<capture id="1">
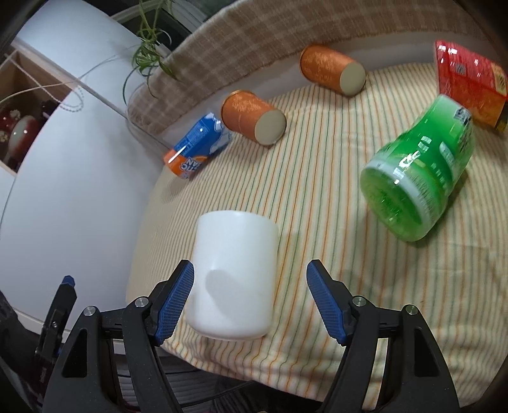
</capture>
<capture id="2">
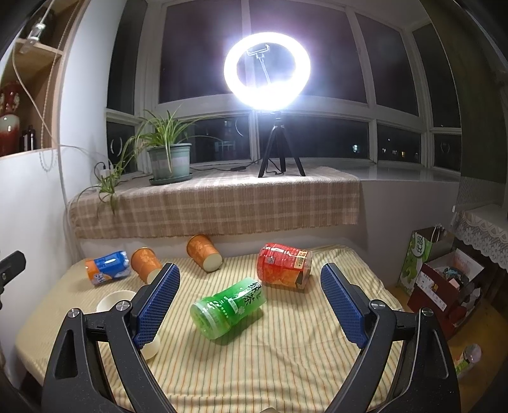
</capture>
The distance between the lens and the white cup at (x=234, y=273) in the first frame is 12.8 cm.
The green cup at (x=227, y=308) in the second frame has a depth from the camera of 25.9 cm.
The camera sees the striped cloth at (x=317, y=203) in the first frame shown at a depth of 18.2 cm.
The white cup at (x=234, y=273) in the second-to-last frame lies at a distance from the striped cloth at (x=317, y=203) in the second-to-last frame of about 10.6 cm.
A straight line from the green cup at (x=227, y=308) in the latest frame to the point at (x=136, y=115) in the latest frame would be 126.2 cm long.
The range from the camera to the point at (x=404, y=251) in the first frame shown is 11.5 cm.
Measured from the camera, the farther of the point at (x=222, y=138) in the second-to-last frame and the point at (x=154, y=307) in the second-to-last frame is the point at (x=222, y=138) in the second-to-last frame.
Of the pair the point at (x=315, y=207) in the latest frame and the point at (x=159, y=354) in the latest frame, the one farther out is the point at (x=315, y=207) in the latest frame.
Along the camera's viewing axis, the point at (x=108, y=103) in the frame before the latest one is 38.6 cm out.
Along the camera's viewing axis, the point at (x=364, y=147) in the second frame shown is 122.8 cm out.
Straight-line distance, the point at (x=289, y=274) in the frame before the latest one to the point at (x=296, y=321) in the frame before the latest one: 4.3 cm.
